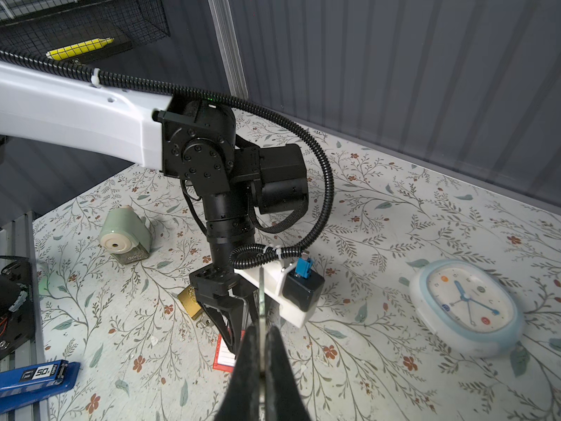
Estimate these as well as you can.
### What distance separates the blue stapler @ x=31, y=375 from the spot at pixel x=336, y=366? Use cm. Tell me briefly.
The distance is about 39.5 cm.

### quick q: the clock @ x=467, y=306 under 40 cm from the cam? True or false?
True

### Need depth of the blue stapler @ x=31, y=375 from the camera. Use cm. Tell me briefly.
Around 28.9 cm.

### the depth at the spot at pixel x=487, y=357? Use cm. Tell me briefly.
29.0 cm, roughly.

### Along the viewing direction, how far away is the spot at pixel x=59, y=374? Use cm. Tell me briefly.
Roughly 30.1 cm.

### Quick one: depth of the spot at pixel x=329, y=324? Use cm. Tell me briefly.
Looks like 33.1 cm.

### What is the depth value of the spot at pixel x=336, y=366? Use cm. Tell me briefly.
I'd say 29.9 cm.

### Depth difference? the spot at pixel x=450, y=272 vs. the spot at pixel x=230, y=221. Use cm. Tell me briefly.
Around 7.4 cm deeper.

